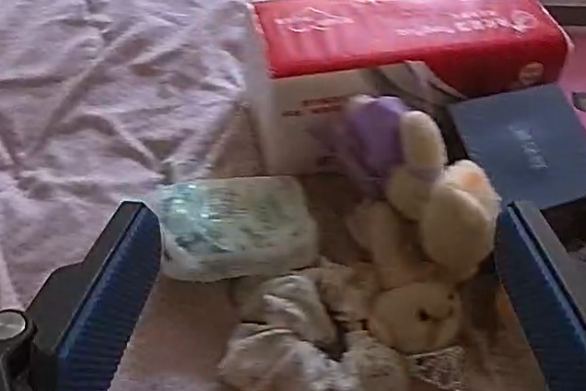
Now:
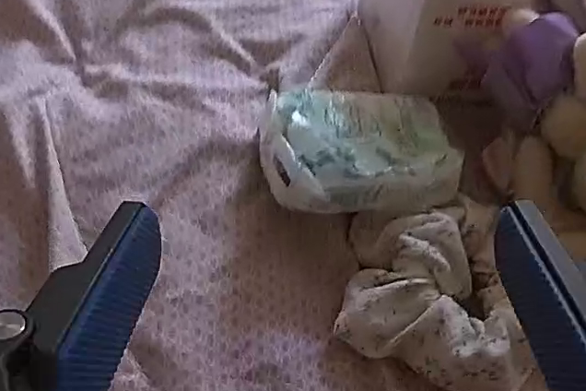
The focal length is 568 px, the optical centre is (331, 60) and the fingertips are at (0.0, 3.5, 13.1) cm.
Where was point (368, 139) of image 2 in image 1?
[236, 218]
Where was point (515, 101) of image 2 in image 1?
[360, 176]
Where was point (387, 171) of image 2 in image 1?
[249, 245]
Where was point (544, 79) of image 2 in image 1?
[379, 156]
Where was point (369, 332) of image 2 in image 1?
[244, 374]
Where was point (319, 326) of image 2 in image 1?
[209, 370]
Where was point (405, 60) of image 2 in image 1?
[274, 145]
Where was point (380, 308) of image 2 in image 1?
[249, 354]
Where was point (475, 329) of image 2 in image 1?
[329, 368]
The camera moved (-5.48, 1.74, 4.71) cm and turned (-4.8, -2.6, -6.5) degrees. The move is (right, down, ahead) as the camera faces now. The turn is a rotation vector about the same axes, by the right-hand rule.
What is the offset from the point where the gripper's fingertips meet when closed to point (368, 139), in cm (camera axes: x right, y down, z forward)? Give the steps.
Match in image 1: (236, 218)
Lens distortion: small
Corrected for the turn = (236, 218) rotated by (4.8, 2.6, 6.5) degrees = (250, 157)
Disparity in x = 250 − 368 = -118 px
Pixels from centre = 250 − 331 = -81 px
Depth = (focal length × move right − pixels from centre × move ahead) ÷ disparity = (568 × (-5.48) − (-81) × 4.71) ÷ (-118) = (-3112.64 − (-381.51)) ÷ (-118) = -2731.13 ÷ (-118) = 23.1 cm
Right of the camera = (x − centre x) × depth ÷ focal length = (368 − 331) × 23.1 ÷ 568 = 1.5 cm
Down from the camera = (y − centre y) × depth ÷ focal length = (139 − 60) × 23.1 ÷ 568 = 3.2 cm
Offset = (right, down, depth) − fingertips = (1.5, 3.2, 23.1) − (0.0, 3.5, 13.1) = (1.5, -0.3, 10.0) cm
Between the fingers? no
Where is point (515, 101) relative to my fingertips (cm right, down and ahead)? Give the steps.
Match in image 1: (360, 176)
Lens distortion: small
Corrected for the turn = (360, 176) rotated by (4.8, 2.6, 6.5) degrees = (375, 131)
Disparity in x = 375 − 515 = -140 px
Pixels from centre = 375 − 331 = 44 px
Depth = (focal length × move right − pixels from centre × move ahead) ÷ disparity = (568 × (-5.48) − 44 × 4.71) ÷ (-140) = (-3112.64 − 207.24) ÷ (-140) = -3319.88 ÷ (-140) = 23.7 cm
Right of the camera ≈ 8.0 cm
Down from the camera ≈ 1.8 cm
Offset = (right, down, depth) − fingertips = (8.0, 1.8, 23.7) − (0.0, 3.5, 13.1) = (8.0, -1.7, 10.6) cm
Between the fingers? no
